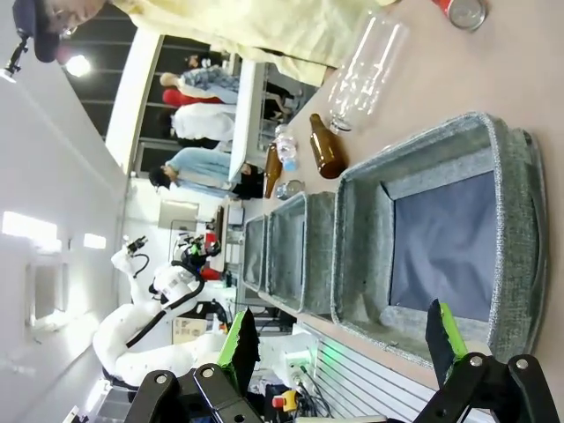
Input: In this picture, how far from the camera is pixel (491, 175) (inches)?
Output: around 11.0 inches
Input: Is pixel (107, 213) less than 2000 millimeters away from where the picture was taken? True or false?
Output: false
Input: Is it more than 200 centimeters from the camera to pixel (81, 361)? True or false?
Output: true
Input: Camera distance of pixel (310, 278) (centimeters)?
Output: around 53.3 centimeters
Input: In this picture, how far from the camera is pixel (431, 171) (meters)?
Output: around 0.369 meters
